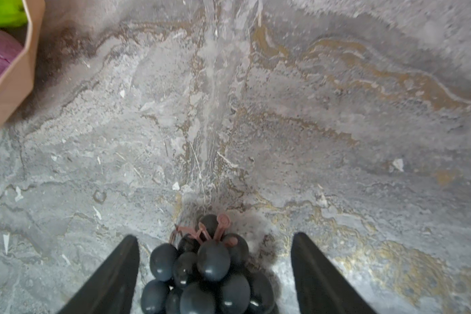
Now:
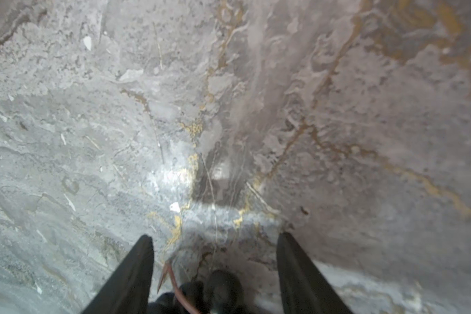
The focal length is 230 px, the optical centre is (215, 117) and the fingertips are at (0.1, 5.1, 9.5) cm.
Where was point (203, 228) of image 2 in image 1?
[195, 196]
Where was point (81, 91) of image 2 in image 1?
[115, 122]
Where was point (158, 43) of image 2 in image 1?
[162, 85]
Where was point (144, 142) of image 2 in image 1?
[154, 145]
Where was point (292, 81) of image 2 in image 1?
[230, 88]
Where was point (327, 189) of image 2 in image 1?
[259, 141]
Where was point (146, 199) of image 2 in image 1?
[156, 187]
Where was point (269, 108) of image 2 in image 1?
[222, 104]
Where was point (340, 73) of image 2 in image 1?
[249, 80]
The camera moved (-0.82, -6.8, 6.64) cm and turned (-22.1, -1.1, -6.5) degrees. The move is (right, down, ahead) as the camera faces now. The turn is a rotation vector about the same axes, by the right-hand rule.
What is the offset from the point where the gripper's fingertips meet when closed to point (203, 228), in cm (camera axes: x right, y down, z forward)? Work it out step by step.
Same point in image 1: (195, 196)
Lens distortion: small
Corrected for the turn = (195, 196) rotated by (22.1, 1.1, 6.5) degrees = (197, 102)
Parallax in y = 102 - 228 = -126 px
Pixels from centre = 102 - 117 = -15 px
Depth = (focal length * move down - pixels from centre * move ahead) / parallax = (230 * (-6.8) - (-15) * 6.64) / (-126) = (-1564 - (-99.6)) / (-126) = -1464.4 / (-126) = 11.6 cm
Right of the camera: about -0.6 cm
Down from the camera: about 5.3 cm
From the fingertips = (right, down, depth) - fingertips = (-0.6, 5.3, 11.6) - (0.1, 5.1, 9.5) = (-0.7, 0.2, 2.1) cm
If I closed now, would that point be between the fingertips? no
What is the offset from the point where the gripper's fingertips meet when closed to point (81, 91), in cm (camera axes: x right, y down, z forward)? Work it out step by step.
Same point in image 1: (115, 122)
Lens distortion: small
Corrected for the turn = (115, 122) rotated by (22.1, 1.1, 6.5) degrees = (118, 17)
Parallax in y = 17 - 91 = -74 px
Pixels from centre = 17 - 117 = -100 px
Depth = (focal length * move down - pixels from centre * move ahead) / parallax = (230 * (-6.8) - (-100) * 6.64) / (-74) = (-1564 - (-664)) / (-74) = -900 / (-74) = 12.2 cm
Right of the camera = (x - centre x) * depth / focal length = (81 - 215) * 12.2 / 230 = -7.1 cm
Down from the camera = (y - centre y) * depth / focal length = (91 - 117) * 12.2 / 230 = -1.4 cm
From the fingertips = (right, down, depth) - fingertips = (-7.1, -1.4, 12.2) - (0.1, 5.1, 9.5) = (-7.2, -6.5, 2.7) cm
If I closed now, would that point be between the fingertips? no
